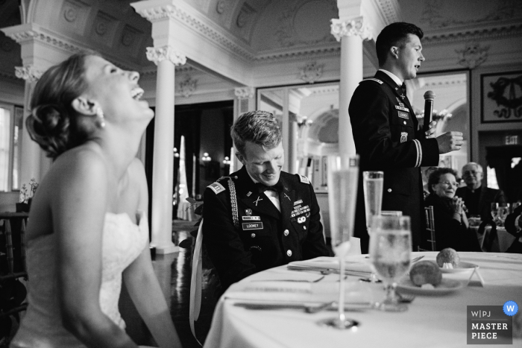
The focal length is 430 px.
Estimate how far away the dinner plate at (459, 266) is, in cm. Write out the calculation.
Edge pixels: (440, 270), (478, 265)
True size ≈ 11.8 cm
Size in pixels = √((478 - 440)² + (270 - 265)²) = 38 px
Depth = focal length · true size / size in pixels = 430 · 11.8 / 38 = 133.5 cm
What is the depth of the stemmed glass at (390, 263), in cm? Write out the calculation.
Edge pixels: (392, 214), (387, 311)
True size ≈ 18.8 cm
Size in pixels = √((392 - 387)² + (311 - 214)²) = 97 px
Depth = focal length · true size / size in pixels = 430 · 18.8 / 97 = 83.3 cm
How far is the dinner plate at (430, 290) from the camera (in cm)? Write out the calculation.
Edge pixels: (396, 286), (466, 286)
True size ≈ 17.1 cm
Size in pixels = 466 - 396 = 70 px
Depth = focal length · true size / size in pixels = 430 · 17.1 / 70 = 105.0 cm
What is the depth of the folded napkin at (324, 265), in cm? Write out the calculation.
Edge pixels: (287, 264), (372, 268)
True size ≈ 28.6 cm
Size in pixels = √((372 - 287)² + (268 - 264)²) = 85 px
Depth = focal length · true size / size in pixels = 430 · 28.6 / 85 = 144.7 cm
